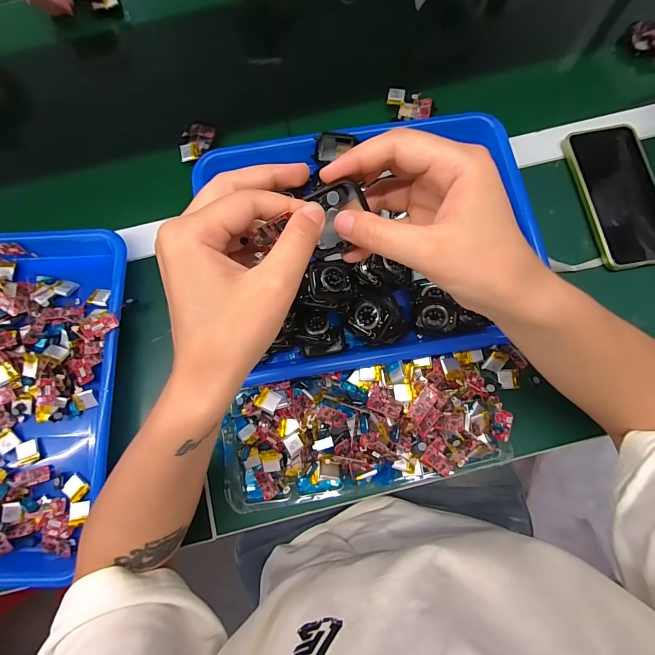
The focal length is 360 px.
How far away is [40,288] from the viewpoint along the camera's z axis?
0.366m

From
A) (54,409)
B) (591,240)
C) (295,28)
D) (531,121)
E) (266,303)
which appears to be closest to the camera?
(266,303)

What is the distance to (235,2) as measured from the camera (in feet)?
2.719

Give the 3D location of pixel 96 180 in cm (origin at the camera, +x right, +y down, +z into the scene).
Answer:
(-44.7, -28.4, 68.9)

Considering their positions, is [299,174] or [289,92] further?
[289,92]

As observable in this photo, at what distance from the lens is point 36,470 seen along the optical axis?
13.40 inches

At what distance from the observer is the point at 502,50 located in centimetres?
150.6

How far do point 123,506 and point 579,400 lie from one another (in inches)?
13.36

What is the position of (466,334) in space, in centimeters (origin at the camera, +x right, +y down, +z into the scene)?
(12.9, 0.7, 32.9)

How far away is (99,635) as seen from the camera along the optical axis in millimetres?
218

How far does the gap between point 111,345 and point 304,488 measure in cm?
23.0

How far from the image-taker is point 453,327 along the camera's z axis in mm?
329

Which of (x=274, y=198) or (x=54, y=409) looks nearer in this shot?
(x=274, y=198)

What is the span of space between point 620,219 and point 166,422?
57.2 cm

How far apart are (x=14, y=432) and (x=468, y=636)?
422 millimetres

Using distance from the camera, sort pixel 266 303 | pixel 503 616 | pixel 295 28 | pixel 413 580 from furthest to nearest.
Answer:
pixel 295 28 → pixel 413 580 → pixel 503 616 → pixel 266 303

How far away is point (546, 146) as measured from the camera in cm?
40.9

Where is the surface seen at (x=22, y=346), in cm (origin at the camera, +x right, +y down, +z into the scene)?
(-30.7, 1.9, 35.8)

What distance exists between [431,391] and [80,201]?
28.03 inches

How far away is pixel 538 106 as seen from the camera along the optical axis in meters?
0.707

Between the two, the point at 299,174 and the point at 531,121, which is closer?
the point at 299,174

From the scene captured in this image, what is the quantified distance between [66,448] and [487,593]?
0.395 meters

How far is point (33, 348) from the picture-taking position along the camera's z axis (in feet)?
1.170
